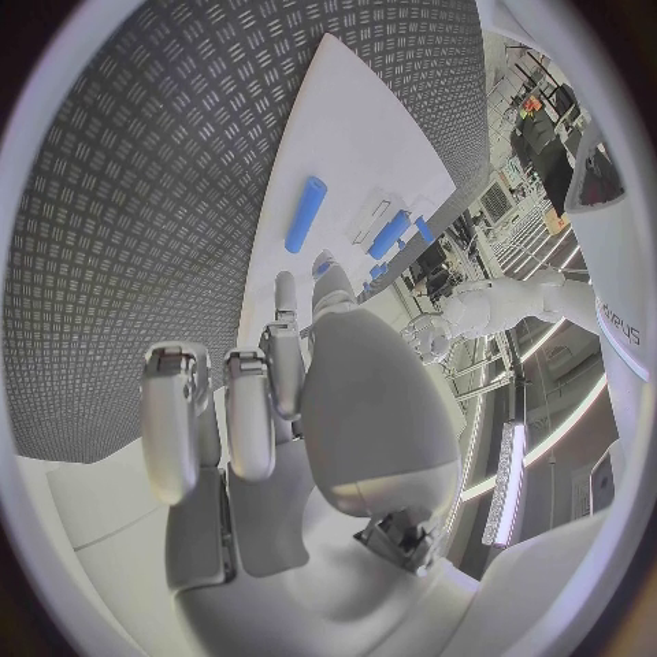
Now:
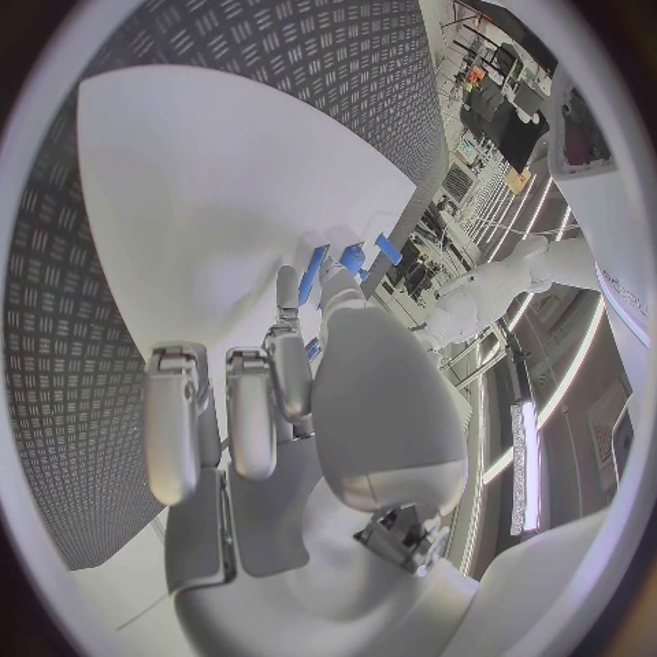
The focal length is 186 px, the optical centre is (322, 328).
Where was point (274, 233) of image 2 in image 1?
[362, 175]
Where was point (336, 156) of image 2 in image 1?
[408, 142]
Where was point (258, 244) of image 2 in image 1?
[352, 177]
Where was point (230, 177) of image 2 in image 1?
[357, 129]
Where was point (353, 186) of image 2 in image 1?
[412, 167]
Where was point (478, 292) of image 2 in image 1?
[493, 298]
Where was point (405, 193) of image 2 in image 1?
[445, 190]
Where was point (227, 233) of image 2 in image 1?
[342, 160]
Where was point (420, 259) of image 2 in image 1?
[446, 265]
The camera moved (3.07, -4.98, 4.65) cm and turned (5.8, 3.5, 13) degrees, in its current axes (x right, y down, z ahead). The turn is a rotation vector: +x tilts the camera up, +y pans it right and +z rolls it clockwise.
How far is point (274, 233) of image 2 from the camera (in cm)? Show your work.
Same point in image 1: (362, 175)
Lens distortion: too large to triangulate
Depth ≈ 10.1 cm
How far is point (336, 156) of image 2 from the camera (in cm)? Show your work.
Same point in image 1: (408, 142)
Lens distortion: too large to triangulate
Depth ≈ 9.7 cm
